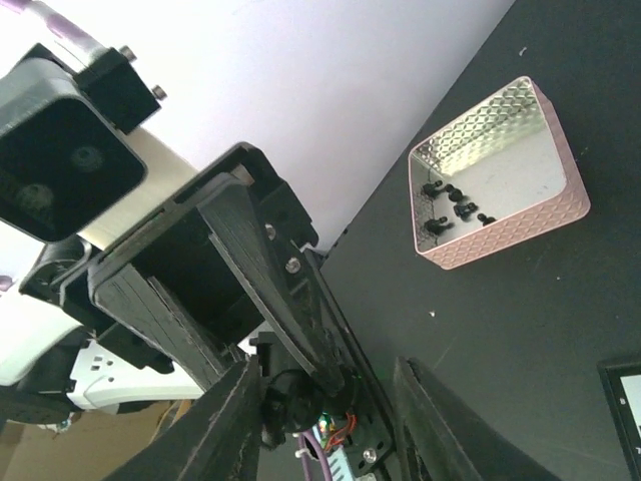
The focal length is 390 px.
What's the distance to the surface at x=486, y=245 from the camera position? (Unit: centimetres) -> About 41.8 centimetres
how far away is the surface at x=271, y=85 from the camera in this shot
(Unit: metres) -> About 0.606 metres
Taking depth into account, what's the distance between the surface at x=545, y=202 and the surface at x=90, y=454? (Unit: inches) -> About 118.3 inches
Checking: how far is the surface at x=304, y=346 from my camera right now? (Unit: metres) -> About 0.113 metres
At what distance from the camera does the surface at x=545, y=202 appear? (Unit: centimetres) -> About 35.4 centimetres
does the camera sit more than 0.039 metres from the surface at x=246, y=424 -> Yes
